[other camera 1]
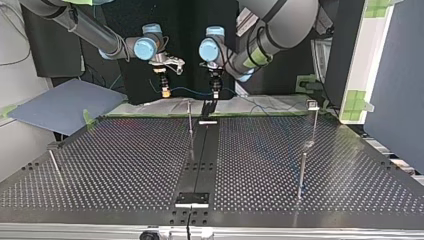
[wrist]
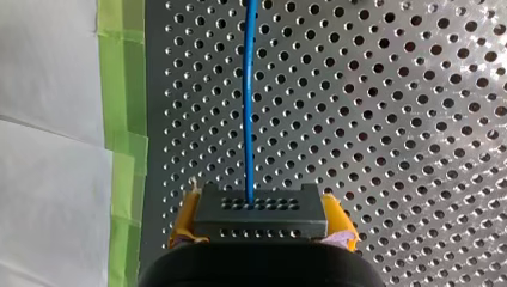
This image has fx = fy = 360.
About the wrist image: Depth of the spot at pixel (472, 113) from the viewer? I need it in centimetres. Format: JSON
{"value_cm": 29.5}
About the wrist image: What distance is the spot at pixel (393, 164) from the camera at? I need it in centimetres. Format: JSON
{"value_cm": 32.4}
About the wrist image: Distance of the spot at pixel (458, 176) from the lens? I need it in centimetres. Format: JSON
{"value_cm": 31.4}
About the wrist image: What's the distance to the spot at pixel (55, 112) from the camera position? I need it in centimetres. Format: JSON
{"value_cm": 39.9}
